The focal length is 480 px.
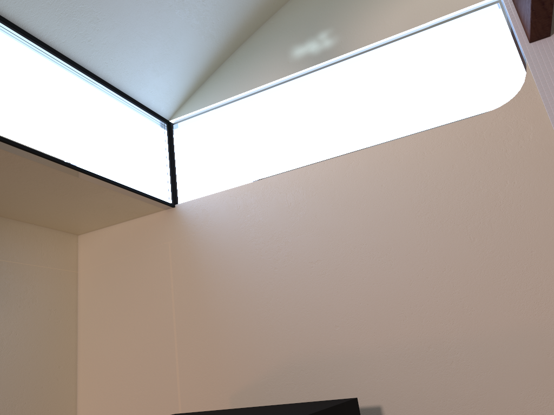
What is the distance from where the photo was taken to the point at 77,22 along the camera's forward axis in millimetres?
2370

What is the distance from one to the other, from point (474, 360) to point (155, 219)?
6.37ft

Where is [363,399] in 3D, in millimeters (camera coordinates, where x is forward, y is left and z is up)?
(2172, -393, -782)

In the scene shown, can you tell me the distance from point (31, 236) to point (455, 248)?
2398 millimetres

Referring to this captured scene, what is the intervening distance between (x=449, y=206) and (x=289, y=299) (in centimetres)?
90

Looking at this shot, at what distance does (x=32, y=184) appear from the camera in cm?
238

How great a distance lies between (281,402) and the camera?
7.67 ft

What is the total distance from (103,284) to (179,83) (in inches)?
53.1

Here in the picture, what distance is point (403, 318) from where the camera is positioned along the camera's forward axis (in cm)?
217

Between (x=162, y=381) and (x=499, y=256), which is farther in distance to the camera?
(x=162, y=381)

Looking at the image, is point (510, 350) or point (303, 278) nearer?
point (510, 350)

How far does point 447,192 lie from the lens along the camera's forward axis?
2216mm

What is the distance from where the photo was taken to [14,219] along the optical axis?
2.80 m

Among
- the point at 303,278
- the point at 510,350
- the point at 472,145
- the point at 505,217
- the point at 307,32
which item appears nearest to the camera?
the point at 510,350

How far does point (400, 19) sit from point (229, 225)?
1.46m

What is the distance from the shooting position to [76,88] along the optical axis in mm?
2506

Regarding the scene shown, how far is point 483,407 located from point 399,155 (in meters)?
1.19

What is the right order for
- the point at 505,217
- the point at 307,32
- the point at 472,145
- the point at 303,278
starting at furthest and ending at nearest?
1. the point at 307,32
2. the point at 303,278
3. the point at 472,145
4. the point at 505,217

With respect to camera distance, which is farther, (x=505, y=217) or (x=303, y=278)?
(x=303, y=278)

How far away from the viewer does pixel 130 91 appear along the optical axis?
2.81 metres

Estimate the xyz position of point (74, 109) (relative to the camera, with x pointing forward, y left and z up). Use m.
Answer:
(2.45, 1.03, 0.60)

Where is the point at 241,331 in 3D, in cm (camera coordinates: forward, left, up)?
(251, 19, -55)

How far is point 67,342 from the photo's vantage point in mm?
2931
